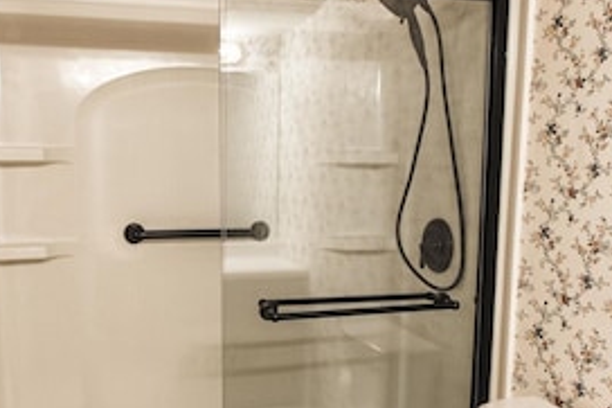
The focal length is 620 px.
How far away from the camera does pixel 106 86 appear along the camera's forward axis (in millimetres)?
2292

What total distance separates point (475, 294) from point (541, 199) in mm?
336

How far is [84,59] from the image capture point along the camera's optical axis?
7.35ft

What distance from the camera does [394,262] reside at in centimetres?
186

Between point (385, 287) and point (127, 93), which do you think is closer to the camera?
point (385, 287)

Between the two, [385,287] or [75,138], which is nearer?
[385,287]

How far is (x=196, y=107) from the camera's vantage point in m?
2.40

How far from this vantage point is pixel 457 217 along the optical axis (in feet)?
6.19

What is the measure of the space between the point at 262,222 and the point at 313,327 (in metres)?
0.35

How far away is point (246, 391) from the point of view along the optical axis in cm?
178

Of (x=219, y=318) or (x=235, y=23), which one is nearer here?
(x=235, y=23)

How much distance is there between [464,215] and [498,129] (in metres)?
0.26

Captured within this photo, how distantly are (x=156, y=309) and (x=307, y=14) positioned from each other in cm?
128

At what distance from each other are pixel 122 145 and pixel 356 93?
1.00 meters

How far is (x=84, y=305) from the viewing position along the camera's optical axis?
229 centimetres

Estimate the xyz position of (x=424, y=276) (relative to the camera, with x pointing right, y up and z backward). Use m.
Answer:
(0.34, -0.22, -1.88)

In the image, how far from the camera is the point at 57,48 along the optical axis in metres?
2.20

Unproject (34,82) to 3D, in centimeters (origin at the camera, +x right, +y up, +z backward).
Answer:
(-98, 43, -218)

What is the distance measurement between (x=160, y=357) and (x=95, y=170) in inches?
30.4

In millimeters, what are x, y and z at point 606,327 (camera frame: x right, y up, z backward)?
(687, -292, -1490)

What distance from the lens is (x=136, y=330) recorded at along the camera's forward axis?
2361 mm
